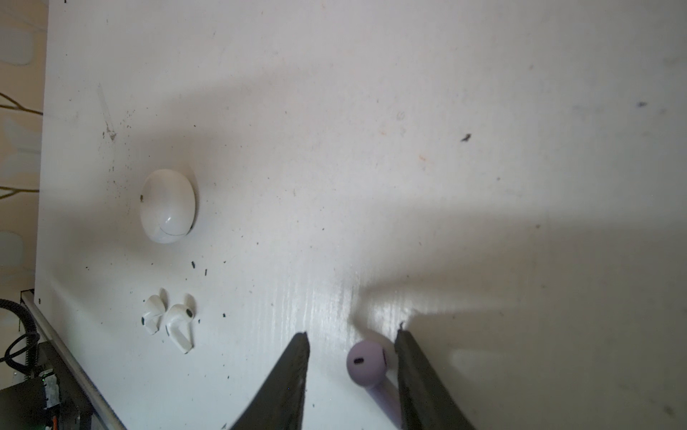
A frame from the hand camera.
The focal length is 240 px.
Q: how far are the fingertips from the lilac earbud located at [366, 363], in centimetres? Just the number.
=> 1.1
